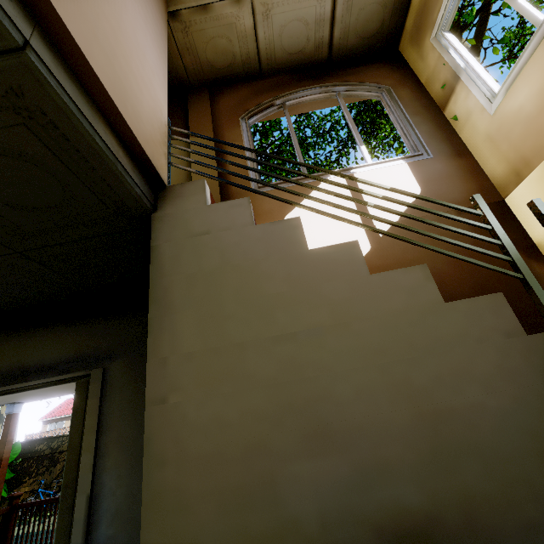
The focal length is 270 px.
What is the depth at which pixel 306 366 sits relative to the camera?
123 cm

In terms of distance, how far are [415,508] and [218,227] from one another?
1.53 m

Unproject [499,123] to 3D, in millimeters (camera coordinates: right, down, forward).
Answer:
(2122, -1385, 2539)

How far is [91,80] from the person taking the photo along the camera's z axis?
120 cm

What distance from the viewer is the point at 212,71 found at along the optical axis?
147 inches

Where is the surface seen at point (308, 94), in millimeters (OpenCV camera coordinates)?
(501, -2403, 3688)

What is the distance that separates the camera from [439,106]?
3.27 meters

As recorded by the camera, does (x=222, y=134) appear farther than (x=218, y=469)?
Yes

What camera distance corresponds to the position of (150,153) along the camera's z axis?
162 centimetres

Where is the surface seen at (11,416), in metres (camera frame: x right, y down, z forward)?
(-4.88, 2.70, 5.09)

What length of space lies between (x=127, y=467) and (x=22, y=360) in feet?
4.61

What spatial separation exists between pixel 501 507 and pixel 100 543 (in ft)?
7.74

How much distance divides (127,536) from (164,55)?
12.2 ft

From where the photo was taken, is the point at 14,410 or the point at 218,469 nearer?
the point at 218,469

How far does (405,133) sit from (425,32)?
1.28 metres

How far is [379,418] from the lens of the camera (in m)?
1.12

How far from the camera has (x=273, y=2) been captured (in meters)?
3.21

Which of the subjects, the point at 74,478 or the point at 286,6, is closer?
the point at 74,478

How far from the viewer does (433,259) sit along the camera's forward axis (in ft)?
8.04

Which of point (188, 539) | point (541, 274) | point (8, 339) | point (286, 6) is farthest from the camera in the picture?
point (286, 6)

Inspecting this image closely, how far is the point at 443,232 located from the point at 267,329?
2.15m

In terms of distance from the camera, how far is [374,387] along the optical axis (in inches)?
45.9

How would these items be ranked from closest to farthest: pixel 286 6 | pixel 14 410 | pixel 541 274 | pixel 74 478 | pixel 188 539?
pixel 188 539
pixel 74 478
pixel 541 274
pixel 286 6
pixel 14 410
